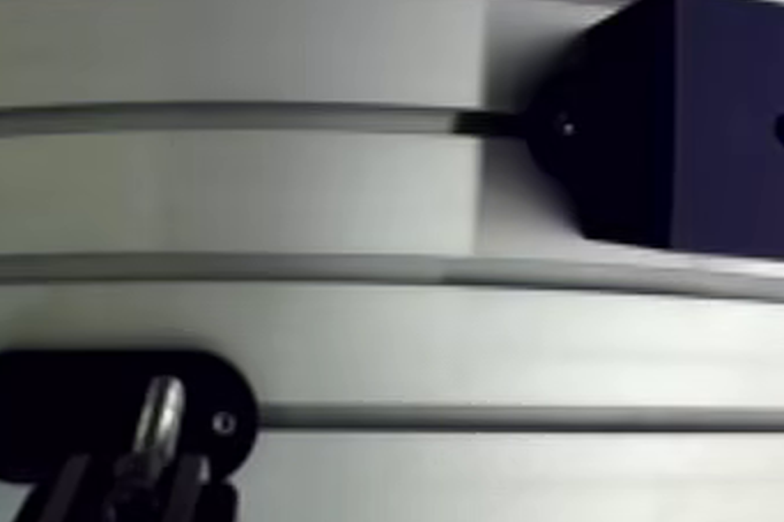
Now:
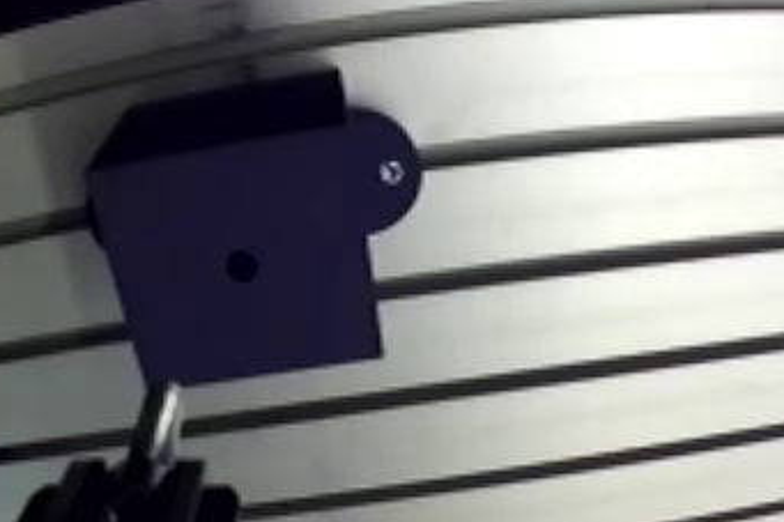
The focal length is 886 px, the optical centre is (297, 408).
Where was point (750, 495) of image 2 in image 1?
out of view
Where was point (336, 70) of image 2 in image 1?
hidden
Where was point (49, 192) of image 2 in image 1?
[480, 87]
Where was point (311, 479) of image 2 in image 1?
[647, 515]
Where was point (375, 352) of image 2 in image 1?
out of view
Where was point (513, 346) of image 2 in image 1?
out of view
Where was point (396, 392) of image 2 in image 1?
[748, 420]
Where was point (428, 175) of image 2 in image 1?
out of view
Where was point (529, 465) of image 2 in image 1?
out of view
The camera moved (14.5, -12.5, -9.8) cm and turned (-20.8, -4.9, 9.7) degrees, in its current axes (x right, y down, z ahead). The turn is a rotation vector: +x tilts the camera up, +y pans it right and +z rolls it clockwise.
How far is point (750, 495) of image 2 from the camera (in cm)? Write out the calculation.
Same point in image 1: out of view, so can't triangulate
Depth by eye ~ 39.4 cm
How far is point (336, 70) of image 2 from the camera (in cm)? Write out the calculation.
Same point in image 1: hidden, so can't triangulate
Depth by eye ~ 28.0 cm
